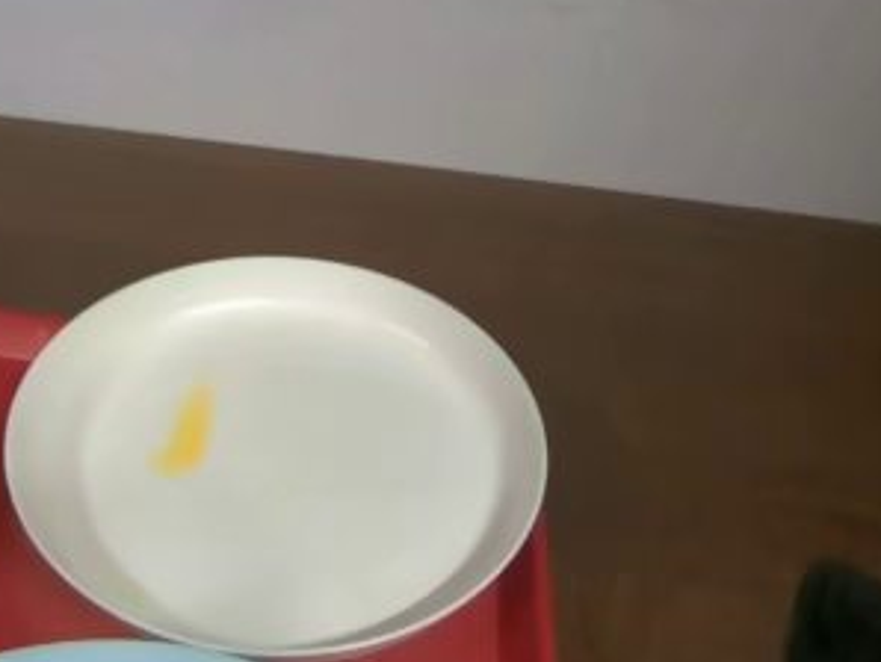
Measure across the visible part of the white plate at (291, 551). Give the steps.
Physical span ≈ 18.6 cm
Opposite edges: (7, 458), (545, 458)
Span in the image = 545 - 7 = 538 px
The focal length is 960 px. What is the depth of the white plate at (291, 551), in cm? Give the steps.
Depth = focal length * physical span / span in the image = 960 * 18.6 / 538 = 33.2 cm
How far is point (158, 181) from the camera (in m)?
0.57
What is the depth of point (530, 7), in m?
0.57
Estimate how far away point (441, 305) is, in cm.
39.6
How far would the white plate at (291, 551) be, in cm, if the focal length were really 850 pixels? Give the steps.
Depth = focal length * physical span / span in the image = 850 * 18.6 / 538 = 29.4 cm
